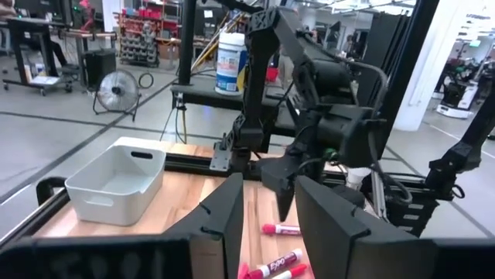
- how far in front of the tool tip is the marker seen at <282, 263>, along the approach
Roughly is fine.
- Approximately 0.25 m
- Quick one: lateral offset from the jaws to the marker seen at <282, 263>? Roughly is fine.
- Right 0.05 m
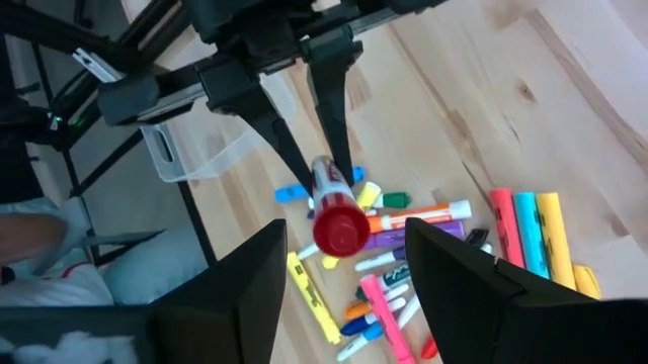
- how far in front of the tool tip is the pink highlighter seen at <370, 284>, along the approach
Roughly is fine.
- Approximately 0.19 m
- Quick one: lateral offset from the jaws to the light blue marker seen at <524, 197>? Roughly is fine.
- Right 0.18 m
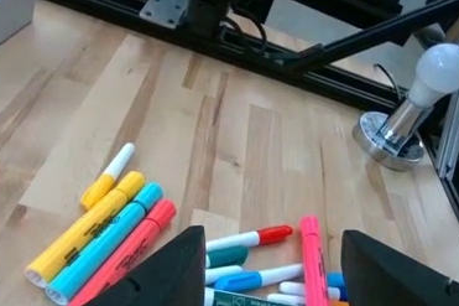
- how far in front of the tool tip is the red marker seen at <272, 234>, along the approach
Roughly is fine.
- Approximately 0.22 m
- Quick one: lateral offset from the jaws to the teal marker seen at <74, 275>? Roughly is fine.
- Left 0.12 m
